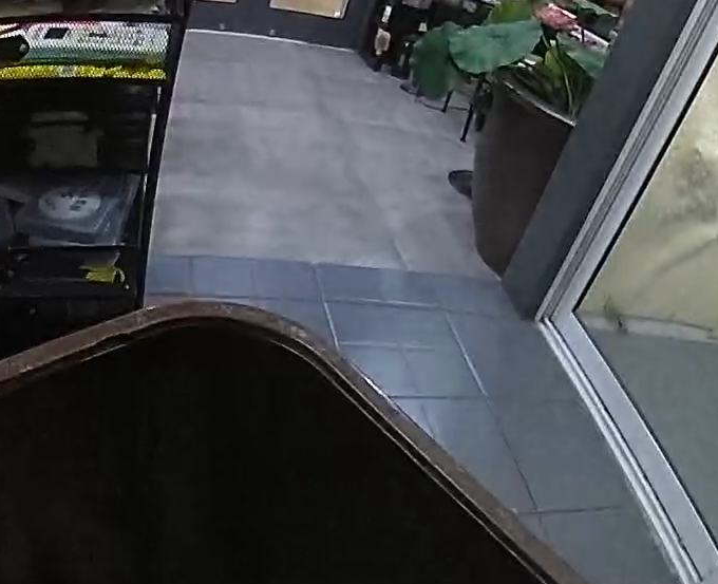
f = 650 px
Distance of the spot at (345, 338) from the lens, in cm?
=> 140.4cm
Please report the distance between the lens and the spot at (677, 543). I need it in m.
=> 1.096m
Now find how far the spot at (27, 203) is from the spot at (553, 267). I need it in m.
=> 1.215m
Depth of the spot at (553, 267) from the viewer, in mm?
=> 1538mm
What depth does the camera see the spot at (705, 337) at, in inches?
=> 67.6in
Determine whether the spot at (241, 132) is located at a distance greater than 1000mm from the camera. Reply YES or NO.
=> YES
